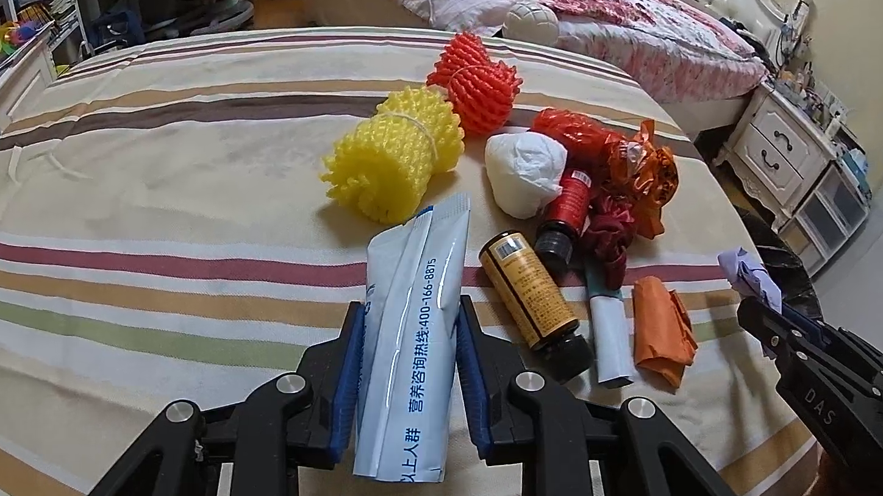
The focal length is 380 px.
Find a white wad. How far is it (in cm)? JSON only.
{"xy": [526, 170], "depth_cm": 16.9}
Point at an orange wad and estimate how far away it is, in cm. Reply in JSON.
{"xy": [660, 329], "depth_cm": 14.3}
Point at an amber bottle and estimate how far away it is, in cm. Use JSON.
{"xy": [532, 292], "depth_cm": 14.5}
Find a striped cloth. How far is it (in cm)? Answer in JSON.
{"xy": [130, 274], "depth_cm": 14.9}
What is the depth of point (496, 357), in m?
0.09
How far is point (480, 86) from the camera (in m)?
0.21
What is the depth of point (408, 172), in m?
0.16
